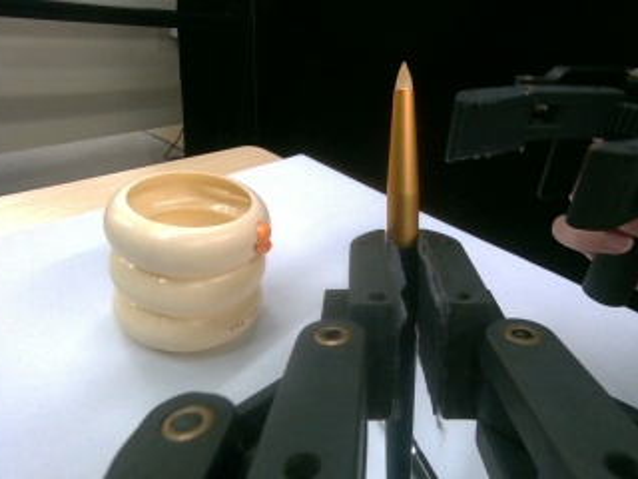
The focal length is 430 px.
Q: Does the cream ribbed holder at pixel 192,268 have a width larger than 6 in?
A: No
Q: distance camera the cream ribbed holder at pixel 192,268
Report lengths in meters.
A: 0.257
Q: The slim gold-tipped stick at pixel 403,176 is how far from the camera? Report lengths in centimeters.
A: 8.7
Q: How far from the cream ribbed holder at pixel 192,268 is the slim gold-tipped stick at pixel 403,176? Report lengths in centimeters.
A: 20.4
